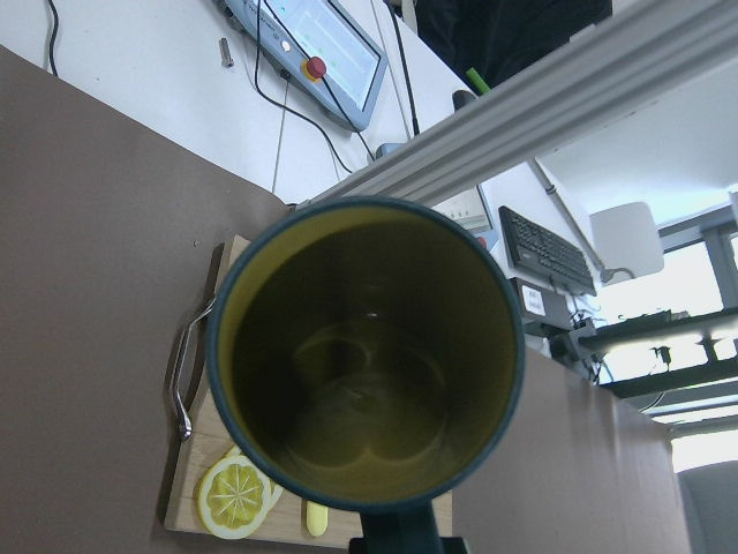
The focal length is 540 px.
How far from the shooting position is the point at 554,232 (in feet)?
4.712

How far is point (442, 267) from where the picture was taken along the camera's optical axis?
0.135 meters

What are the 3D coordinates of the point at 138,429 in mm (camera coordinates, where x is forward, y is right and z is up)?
(381, -164, -106)

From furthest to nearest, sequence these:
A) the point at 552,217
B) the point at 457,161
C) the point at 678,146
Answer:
the point at 678,146, the point at 552,217, the point at 457,161

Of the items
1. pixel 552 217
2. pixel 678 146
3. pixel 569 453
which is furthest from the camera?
pixel 678 146

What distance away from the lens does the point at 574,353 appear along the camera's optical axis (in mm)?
1183

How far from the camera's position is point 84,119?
16.62 inches

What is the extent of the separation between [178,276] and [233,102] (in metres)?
0.345

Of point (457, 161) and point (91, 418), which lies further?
point (457, 161)

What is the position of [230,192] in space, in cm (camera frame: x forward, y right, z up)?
(50.9, -13.2, 8.3)

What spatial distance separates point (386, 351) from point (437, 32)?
1.494 m

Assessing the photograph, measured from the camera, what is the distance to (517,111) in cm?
40.0

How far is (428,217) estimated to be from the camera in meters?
0.121

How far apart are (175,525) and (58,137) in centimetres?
29.4

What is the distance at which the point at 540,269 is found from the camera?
123.1cm

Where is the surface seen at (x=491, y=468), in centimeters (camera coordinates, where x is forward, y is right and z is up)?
(70.3, 16.0, -24.6)

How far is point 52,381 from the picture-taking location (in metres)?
0.349

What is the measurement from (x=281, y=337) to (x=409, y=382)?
4.3cm

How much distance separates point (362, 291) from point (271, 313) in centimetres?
2.9

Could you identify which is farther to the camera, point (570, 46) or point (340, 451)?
point (570, 46)

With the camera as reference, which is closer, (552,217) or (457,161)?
(457,161)

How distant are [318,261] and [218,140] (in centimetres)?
57.0

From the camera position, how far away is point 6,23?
1.647 ft
